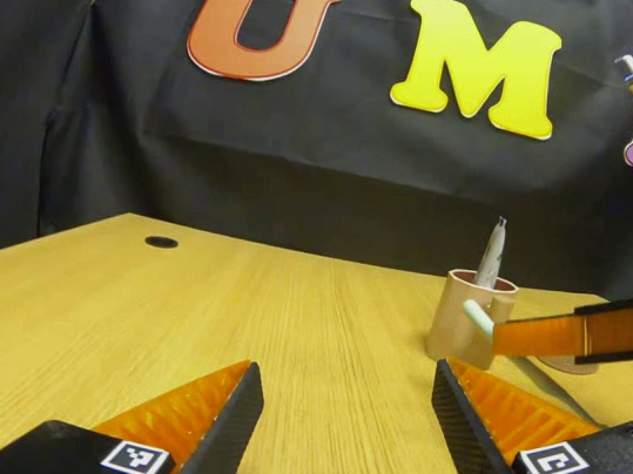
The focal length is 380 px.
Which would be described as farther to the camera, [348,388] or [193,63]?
[193,63]

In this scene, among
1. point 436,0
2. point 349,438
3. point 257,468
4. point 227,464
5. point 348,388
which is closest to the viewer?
point 227,464

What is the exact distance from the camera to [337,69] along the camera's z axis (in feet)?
2.17

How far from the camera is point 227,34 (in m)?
0.65

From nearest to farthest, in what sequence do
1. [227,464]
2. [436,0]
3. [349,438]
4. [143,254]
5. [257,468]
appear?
[227,464] < [257,468] < [349,438] < [143,254] < [436,0]

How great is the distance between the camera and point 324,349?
1.130 ft

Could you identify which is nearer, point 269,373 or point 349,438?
point 349,438

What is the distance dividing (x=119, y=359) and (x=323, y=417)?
157mm

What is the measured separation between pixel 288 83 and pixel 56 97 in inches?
18.91

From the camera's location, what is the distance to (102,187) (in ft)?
2.26

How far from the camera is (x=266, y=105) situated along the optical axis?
0.67 metres

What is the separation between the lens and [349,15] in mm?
646

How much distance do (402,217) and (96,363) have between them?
1.934 feet

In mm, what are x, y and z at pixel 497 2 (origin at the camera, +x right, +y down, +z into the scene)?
(390, -590, 609)

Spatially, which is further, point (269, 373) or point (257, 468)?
point (269, 373)

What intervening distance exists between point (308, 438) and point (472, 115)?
2.247 ft

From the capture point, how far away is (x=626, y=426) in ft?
0.21

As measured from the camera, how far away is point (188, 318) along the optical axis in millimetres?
344

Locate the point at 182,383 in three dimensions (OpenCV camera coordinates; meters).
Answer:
(-0.098, 0.120, 0.241)

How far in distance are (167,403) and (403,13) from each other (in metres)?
0.82

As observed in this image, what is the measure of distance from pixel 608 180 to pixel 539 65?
1.101ft

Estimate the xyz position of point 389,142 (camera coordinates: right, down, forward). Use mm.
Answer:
(135, -200, 673)

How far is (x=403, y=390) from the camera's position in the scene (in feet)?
0.94
